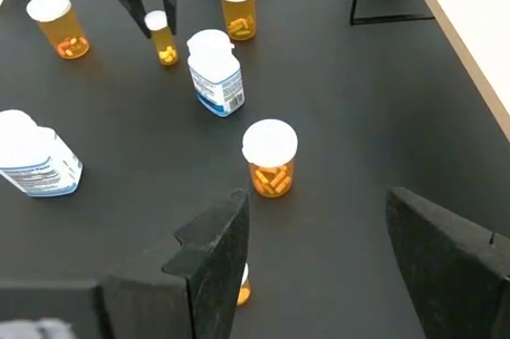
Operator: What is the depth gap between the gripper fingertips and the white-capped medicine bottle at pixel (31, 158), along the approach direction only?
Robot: About 175 millimetres
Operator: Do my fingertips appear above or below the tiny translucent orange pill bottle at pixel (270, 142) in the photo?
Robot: Below
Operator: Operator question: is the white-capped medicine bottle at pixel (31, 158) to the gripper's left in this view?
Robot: Yes
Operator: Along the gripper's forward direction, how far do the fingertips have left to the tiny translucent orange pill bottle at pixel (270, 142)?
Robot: About 181 millimetres
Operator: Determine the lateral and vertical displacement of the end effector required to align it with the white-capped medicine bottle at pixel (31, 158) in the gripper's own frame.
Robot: Left: 218 millimetres, down: 63 millimetres
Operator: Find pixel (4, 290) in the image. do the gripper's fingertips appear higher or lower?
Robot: Higher
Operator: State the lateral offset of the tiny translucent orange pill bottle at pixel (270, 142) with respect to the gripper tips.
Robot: Left: 21 millimetres
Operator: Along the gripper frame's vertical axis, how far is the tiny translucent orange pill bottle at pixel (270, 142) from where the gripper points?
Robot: Down: 50 millimetres
